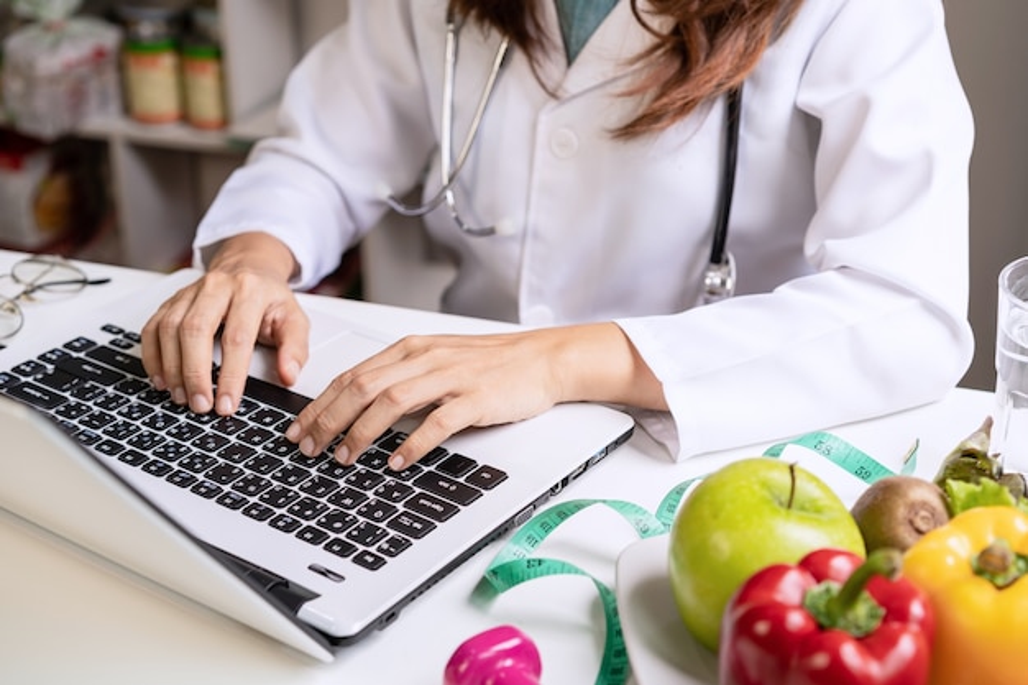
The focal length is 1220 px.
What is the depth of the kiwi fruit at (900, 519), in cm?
69.5
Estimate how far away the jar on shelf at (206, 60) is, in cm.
216.2
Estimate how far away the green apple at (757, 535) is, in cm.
65.5
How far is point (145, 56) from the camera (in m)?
2.188
